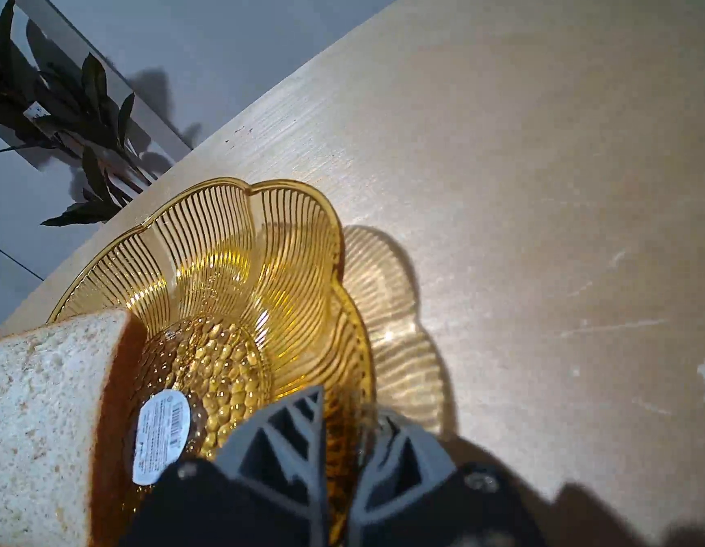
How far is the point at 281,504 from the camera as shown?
0.212ft

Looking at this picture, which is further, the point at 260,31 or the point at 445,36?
the point at 260,31

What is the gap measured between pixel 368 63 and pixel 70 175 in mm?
1750

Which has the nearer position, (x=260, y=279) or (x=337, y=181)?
(x=260, y=279)

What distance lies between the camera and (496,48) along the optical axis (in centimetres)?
20.4

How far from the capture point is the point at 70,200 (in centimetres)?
178.9

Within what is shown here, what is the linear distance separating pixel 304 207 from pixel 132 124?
1639 millimetres

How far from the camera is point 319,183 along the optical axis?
22.0cm

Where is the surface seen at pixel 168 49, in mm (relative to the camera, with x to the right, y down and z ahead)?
(-721, -893, 1453)

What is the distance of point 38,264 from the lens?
6.638 feet

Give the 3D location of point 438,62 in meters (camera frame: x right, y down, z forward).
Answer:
(0.052, -0.126, 0.231)

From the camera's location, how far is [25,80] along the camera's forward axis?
47.42 inches

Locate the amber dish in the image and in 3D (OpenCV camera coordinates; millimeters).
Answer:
[213,242], at (-68, -16, 192)

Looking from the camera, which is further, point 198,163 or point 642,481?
point 198,163

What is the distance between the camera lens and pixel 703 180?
0.101m

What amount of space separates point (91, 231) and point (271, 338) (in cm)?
222.1

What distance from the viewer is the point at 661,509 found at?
6.7cm

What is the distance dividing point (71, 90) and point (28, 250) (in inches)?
46.43
